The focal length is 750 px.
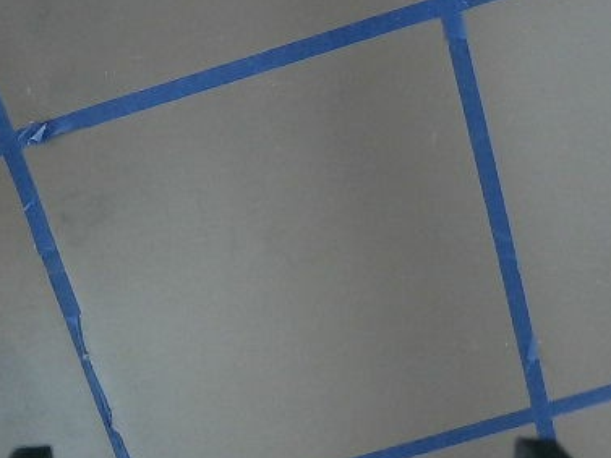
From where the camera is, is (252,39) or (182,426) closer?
(252,39)

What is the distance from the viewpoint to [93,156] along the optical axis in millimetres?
382

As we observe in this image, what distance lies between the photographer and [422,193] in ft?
1.338

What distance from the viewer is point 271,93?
0.383 metres

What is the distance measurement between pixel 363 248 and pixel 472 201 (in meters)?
0.063

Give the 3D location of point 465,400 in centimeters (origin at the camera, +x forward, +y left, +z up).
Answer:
(44.7, -9.0, -9.7)

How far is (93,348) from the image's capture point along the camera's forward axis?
1.352ft

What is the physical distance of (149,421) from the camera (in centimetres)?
42.8

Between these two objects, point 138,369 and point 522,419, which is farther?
point 522,419

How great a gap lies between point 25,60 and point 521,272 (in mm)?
287

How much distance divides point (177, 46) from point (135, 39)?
2.1 centimetres

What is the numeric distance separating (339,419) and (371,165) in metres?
0.149

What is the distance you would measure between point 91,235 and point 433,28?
0.207 meters

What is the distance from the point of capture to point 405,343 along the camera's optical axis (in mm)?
432

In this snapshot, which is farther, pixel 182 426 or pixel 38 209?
pixel 182 426

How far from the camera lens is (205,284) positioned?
0.408 meters

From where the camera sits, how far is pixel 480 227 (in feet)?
1.369

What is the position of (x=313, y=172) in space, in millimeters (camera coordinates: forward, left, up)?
(397, -4, 30)

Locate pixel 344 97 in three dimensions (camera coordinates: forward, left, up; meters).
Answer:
(0.389, -0.020, 0.068)

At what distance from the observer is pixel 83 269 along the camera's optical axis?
39.8cm

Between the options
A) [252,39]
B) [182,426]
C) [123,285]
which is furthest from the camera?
[182,426]

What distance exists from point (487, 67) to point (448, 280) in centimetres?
11.6

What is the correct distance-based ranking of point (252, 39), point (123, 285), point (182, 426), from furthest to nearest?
point (182, 426) > point (123, 285) > point (252, 39)
